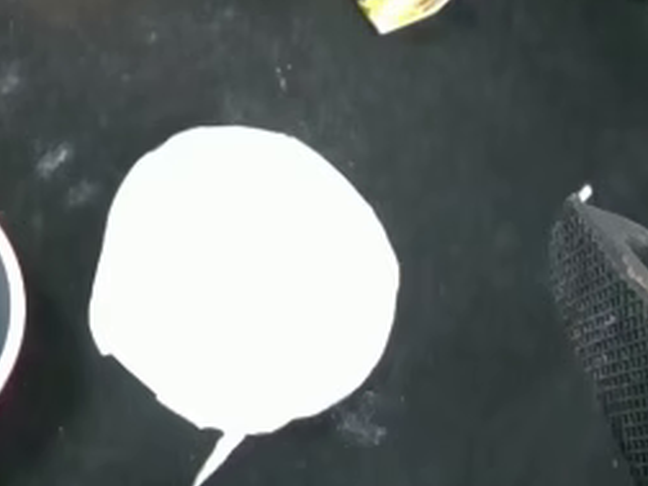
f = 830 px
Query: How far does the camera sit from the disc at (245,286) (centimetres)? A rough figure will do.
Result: 27 cm.
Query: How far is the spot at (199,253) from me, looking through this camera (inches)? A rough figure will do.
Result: 11 in.
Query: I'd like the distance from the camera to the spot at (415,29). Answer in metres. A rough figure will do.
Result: 0.40 m.
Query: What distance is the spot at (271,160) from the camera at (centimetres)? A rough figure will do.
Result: 30 cm.
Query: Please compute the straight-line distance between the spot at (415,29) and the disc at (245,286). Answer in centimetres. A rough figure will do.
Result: 18 cm.
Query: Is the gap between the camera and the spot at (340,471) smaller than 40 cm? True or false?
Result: True.
